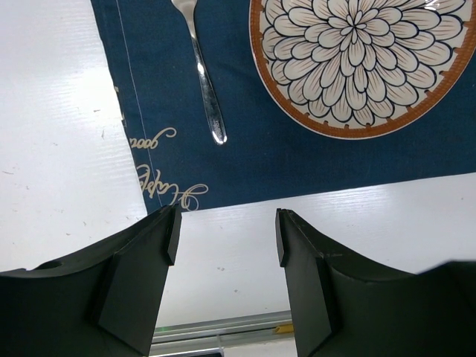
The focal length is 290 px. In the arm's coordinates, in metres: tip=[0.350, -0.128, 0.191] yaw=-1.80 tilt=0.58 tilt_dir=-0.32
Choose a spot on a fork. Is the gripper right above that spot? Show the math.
Fork: pixel (210, 100)
Where the gripper would land: (223, 148)
Gap right in the image ≈ -0.014 m
Gap up in the image ≈ 0.050 m
Image right, in the arm's axes = (cos(yaw), sin(yaw)) = (cos(-1.80), sin(-1.80)) = (-0.227, -0.974)
Image up, in the arm's axes = (-sin(yaw), cos(yaw)) = (0.974, -0.227)
Move = gap right · image right + gap up · image up = -0.014 · (-0.227, -0.974) + 0.050 · (0.974, -0.227) = (0.052, 0.002) m
Target = tip + move = (0.350, -0.128) + (0.052, 0.002) = (0.402, -0.126) m
Distance to move = √(0.052² + 0.002²) = 0.052 m
Lined up (within 0.02 m)? 0.052 ≥ 0.02, so no
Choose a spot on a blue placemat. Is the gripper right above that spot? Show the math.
Blue placemat: pixel (271, 158)
Where the gripper would land: (223, 148)
Gap right in the image ≈ 0.053 m
Gap up in the image ≈ -0.010 m
Image right, in the arm's axes = (cos(yaw), sin(yaw)) = (cos(-1.80), sin(-1.80)) = (-0.227, -0.974)
Image up, in the arm's axes = (-sin(yaw), cos(yaw)) = (0.974, -0.227)
Move = gap right · image right + gap up · image up = 0.053 · (-0.227, -0.974) + (-0.010) · (0.974, -0.227) = (-0.022, -0.049) m
Target = tip + move = (0.350, -0.128) + (-0.022, -0.049) = (0.328, -0.177) m
Distance to move = √((-0.022)² + (-0.049)²) = 0.054 m
Lined up (within 0.02 m)? 0.054 ≥ 0.02, so no
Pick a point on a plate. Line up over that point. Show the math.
Plate: pixel (354, 68)
Where the gripper would land: (223, 148)
Gap right in the image ≈ 0.130 m
Gap up in the image ≈ 0.083 m
Image right, in the arm's axes = (cos(yaw), sin(yaw)) = (cos(-1.80), sin(-1.80)) = (-0.227, -0.974)
Image up, in the arm's axes = (-sin(yaw), cos(yaw)) = (0.974, -0.227)
Move = gap right · image right + gap up · image up = 0.130 · (-0.227, -0.974) + 0.083 · (0.974, -0.227) = (0.051, -0.145) m
Target = tip + move = (0.350, -0.128) + (0.051, -0.145) = (0.401, -0.273) m
Distance to move = √(0.051² + (-0.145)²) = 0.154 m
Lined up before the move (within 0.02 m)? 0.154 ≥ 0.02, so no
